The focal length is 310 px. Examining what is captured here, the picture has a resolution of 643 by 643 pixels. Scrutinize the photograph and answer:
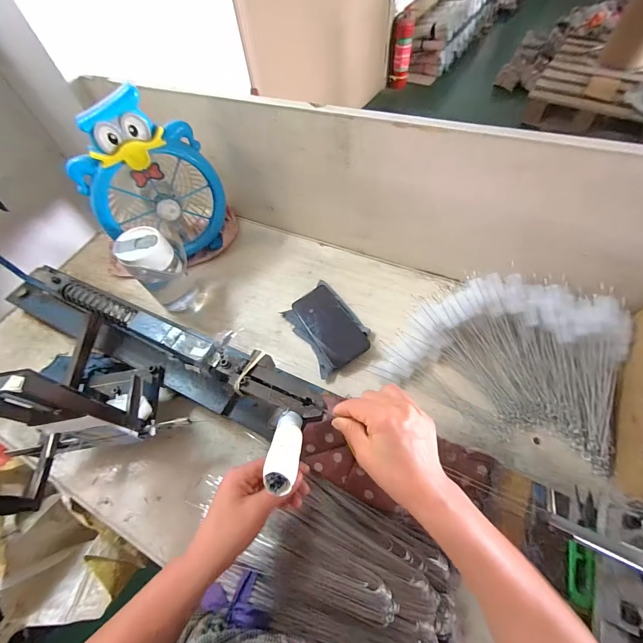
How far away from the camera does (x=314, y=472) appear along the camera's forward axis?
0.416 metres

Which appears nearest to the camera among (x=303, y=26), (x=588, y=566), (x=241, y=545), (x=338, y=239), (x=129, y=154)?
(x=241, y=545)

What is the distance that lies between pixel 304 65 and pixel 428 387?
2147mm

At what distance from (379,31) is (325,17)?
0.601m

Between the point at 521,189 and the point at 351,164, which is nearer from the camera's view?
the point at 521,189

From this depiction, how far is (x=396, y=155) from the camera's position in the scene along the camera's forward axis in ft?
1.549

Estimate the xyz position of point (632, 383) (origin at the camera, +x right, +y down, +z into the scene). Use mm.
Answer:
(436, 87, 438)

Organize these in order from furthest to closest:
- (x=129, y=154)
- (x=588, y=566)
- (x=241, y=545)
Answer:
(x=129, y=154), (x=588, y=566), (x=241, y=545)

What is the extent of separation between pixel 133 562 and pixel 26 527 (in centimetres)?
17.7

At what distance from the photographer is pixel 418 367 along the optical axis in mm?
516

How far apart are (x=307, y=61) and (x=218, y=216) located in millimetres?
1773

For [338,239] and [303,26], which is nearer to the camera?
[338,239]

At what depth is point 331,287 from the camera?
0.629 metres

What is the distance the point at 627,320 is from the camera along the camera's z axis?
1.496 feet

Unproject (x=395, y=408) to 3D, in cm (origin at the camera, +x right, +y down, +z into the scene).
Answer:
(6.6, 7.7, 27.8)

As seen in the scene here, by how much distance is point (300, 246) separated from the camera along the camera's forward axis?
27.14 inches

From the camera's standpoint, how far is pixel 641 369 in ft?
1.405

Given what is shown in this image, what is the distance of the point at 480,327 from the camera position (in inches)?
19.50

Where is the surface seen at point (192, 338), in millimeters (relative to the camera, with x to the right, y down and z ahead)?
(-167, 22, 406)

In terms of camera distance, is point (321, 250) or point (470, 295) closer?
point (470, 295)

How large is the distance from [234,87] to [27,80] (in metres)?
0.751

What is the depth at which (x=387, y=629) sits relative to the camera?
335 mm

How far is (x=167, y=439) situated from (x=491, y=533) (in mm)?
457
